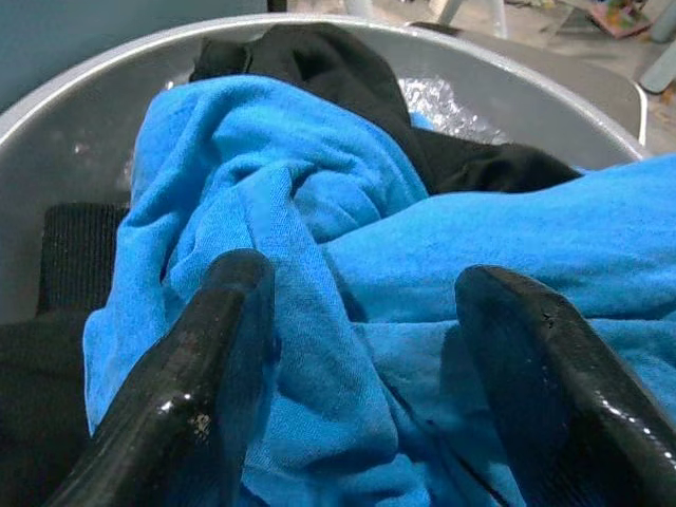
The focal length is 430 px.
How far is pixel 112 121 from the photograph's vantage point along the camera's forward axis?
0.730 feet

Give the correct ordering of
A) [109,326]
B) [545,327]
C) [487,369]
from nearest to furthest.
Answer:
1. [545,327]
2. [487,369]
3. [109,326]

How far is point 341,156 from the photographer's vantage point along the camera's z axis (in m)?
0.161

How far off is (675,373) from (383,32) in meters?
0.250

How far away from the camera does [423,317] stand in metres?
0.122

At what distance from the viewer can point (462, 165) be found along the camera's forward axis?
192 millimetres

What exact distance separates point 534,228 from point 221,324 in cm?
10.2

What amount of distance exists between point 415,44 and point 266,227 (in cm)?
21.6

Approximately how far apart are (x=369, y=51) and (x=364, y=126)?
7.1 centimetres

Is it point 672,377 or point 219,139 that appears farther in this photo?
point 219,139

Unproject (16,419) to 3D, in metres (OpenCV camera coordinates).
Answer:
(-0.091, 0.048, 0.117)

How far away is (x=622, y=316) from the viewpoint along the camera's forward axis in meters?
0.113

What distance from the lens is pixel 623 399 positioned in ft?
0.189

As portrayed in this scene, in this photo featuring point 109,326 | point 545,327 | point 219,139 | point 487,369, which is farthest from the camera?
point 219,139

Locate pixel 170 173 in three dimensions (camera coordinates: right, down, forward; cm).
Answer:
(-5.9, -2.6, 14.7)

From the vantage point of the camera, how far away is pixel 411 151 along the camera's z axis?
0.591ft

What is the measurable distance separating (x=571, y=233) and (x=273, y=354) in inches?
3.72

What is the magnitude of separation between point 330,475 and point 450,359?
0.139 ft

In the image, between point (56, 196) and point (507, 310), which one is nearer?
point (507, 310)

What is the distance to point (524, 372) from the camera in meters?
0.072

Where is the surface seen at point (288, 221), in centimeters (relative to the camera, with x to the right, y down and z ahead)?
(-1.5, -0.8, 12.2)

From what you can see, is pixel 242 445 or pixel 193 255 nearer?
pixel 242 445

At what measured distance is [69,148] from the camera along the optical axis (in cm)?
20.4
